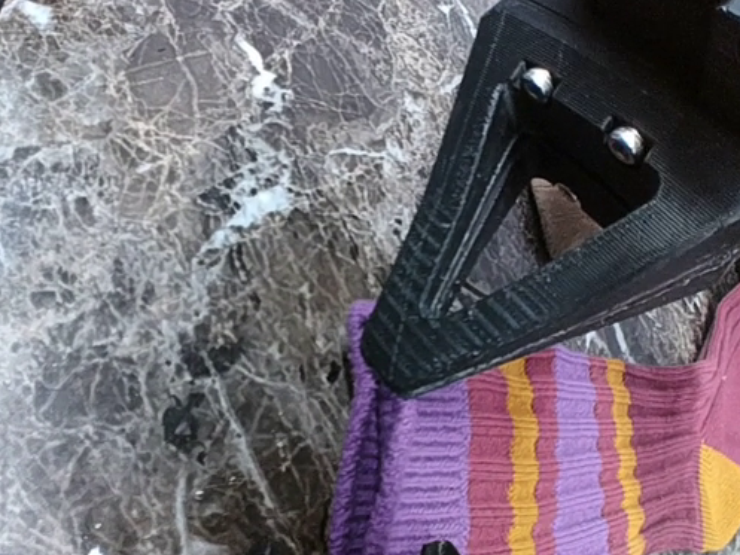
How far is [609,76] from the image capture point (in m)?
0.080

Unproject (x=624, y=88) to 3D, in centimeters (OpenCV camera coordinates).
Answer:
(4.5, -3.3, 7.8)

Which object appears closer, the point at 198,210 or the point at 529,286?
the point at 529,286

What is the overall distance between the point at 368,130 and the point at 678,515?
173 mm

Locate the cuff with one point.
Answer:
(411,540)

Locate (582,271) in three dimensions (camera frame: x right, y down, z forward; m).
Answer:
(0.035, -0.001, 0.080)

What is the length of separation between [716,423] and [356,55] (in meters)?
0.210

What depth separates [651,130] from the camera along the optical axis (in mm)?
74

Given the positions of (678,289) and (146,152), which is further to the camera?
(146,152)

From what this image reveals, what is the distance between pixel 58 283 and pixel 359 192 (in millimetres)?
84

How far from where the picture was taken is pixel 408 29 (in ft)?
0.631

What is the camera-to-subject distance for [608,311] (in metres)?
0.085

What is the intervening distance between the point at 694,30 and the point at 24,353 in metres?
0.137

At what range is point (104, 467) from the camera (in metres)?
0.085

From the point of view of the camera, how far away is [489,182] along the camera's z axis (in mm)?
97

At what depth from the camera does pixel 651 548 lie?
0.455ft

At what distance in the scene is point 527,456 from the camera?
5.03 inches

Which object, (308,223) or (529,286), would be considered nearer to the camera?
(529,286)
